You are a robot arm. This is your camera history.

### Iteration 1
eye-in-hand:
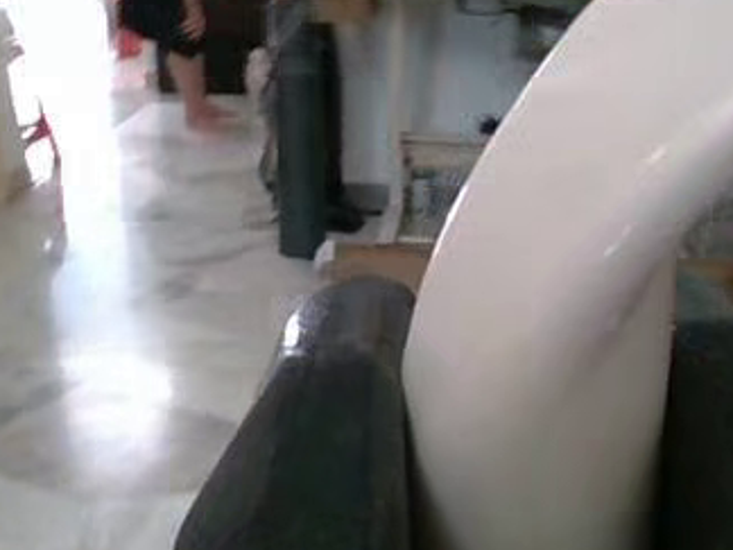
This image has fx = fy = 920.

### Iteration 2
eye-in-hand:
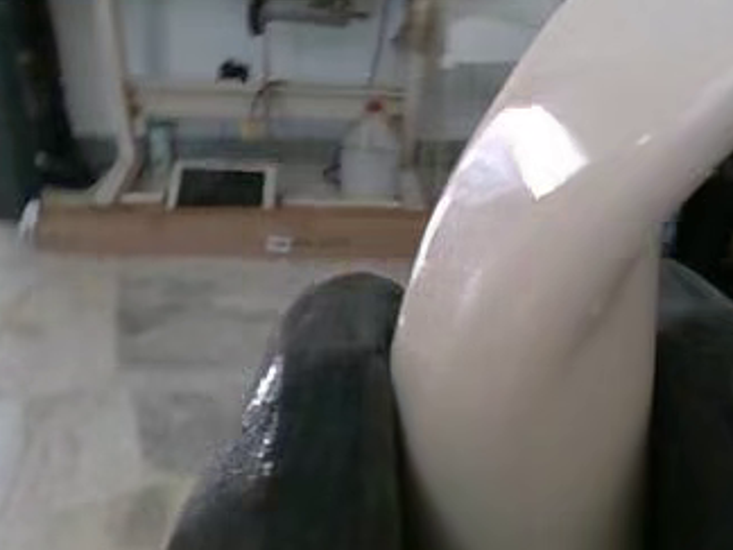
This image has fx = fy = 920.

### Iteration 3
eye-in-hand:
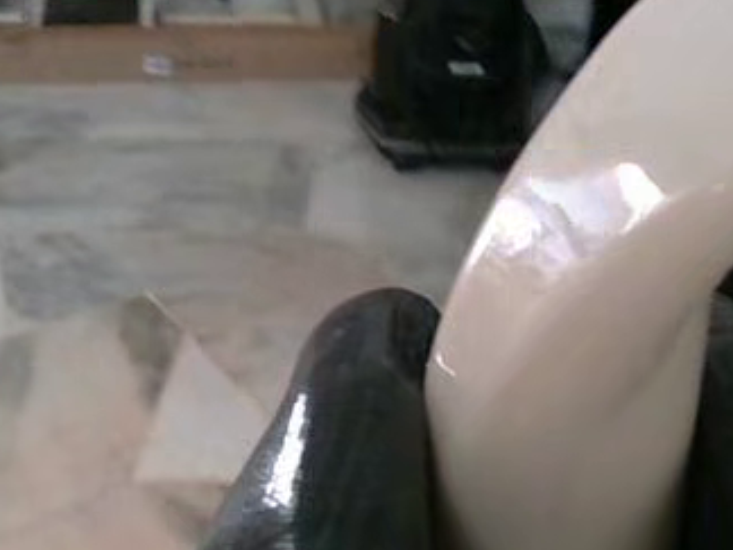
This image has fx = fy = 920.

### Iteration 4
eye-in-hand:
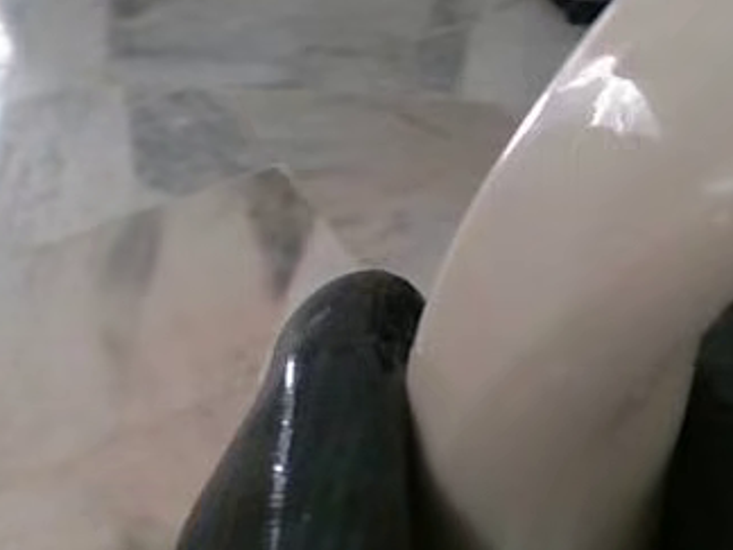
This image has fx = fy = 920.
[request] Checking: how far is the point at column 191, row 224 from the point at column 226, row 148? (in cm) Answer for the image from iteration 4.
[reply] roughly 14.3 cm
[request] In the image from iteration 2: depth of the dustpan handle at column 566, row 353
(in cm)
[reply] roughly 6.1 cm
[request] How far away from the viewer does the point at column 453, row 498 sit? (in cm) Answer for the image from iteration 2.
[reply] roughly 6.8 cm
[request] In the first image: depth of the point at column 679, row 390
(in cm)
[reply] roughly 6.7 cm
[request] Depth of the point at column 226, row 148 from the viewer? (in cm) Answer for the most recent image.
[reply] roughly 120.5 cm
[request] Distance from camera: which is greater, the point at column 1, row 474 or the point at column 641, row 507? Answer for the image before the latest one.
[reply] the point at column 1, row 474
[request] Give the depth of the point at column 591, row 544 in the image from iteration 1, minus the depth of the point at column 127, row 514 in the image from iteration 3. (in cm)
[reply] -91.1 cm
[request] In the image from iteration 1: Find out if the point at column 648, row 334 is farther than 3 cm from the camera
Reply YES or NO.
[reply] YES
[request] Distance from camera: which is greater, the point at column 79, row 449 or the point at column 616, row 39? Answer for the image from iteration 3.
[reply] the point at column 79, row 449
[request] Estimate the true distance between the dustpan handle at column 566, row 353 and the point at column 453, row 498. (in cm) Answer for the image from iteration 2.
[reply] roughly 1.5 cm
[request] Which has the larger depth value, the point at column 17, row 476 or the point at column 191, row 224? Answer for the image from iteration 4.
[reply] the point at column 191, row 224
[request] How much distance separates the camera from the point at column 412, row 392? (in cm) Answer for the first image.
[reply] roughly 7.0 cm
